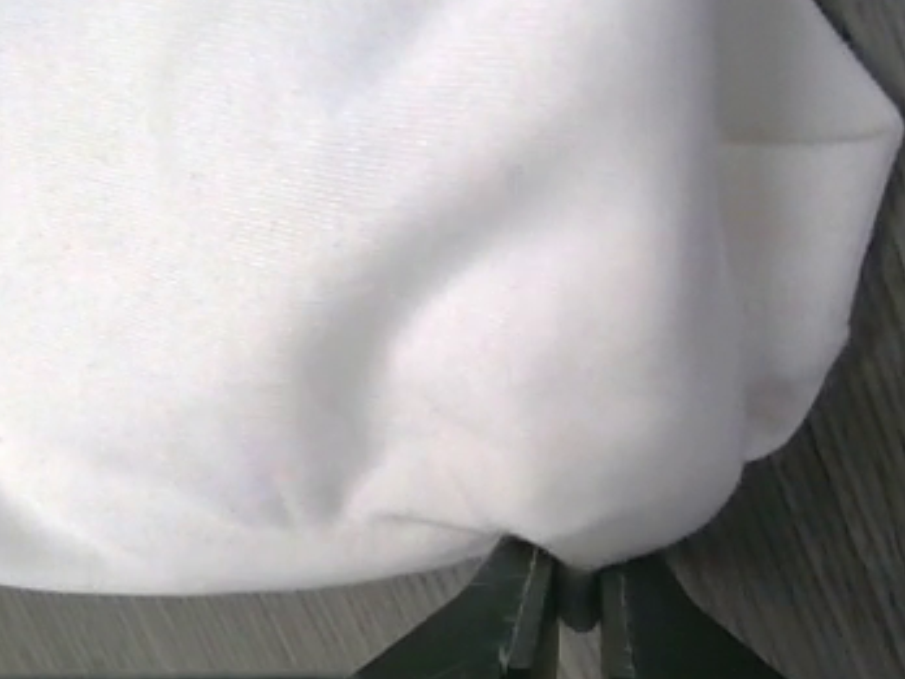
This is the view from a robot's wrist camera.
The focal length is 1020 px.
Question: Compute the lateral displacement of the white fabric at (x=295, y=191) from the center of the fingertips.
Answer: 3.8 cm left

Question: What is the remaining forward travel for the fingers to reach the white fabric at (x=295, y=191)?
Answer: 3.0 cm

